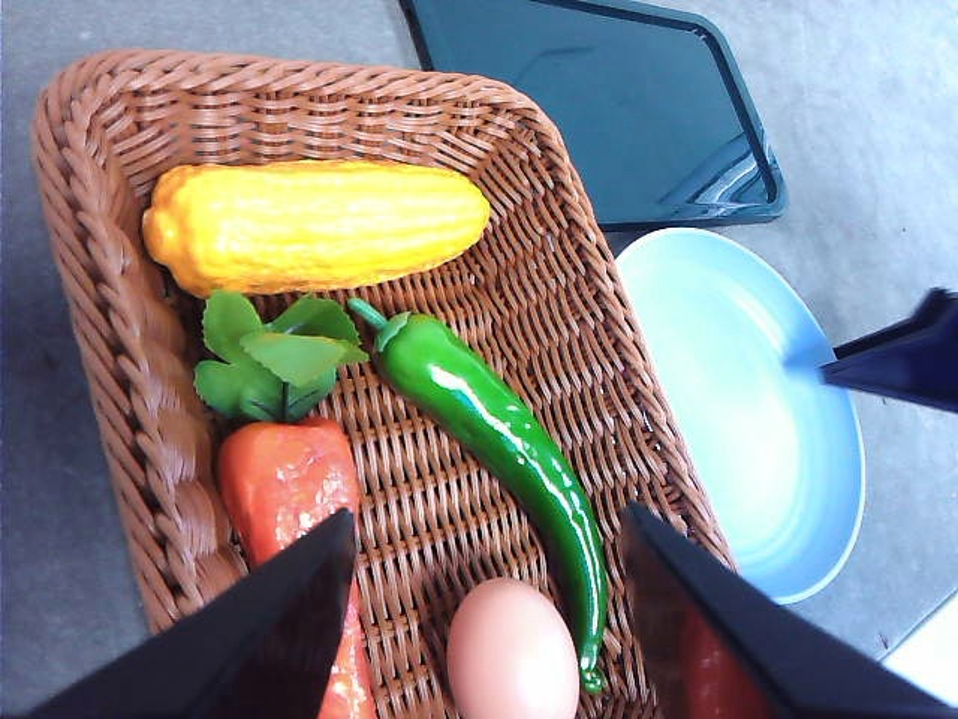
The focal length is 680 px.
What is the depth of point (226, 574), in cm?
19.2
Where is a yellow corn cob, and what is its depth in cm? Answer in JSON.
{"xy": [313, 223], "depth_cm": 22.7}
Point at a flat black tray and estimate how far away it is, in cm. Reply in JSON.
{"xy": [599, 92], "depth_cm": 42.0}
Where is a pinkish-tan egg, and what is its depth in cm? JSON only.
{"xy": [512, 653], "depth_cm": 22.6}
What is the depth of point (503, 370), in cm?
30.5
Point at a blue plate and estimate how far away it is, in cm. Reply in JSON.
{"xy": [749, 405], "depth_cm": 40.1}
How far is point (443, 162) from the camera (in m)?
0.30
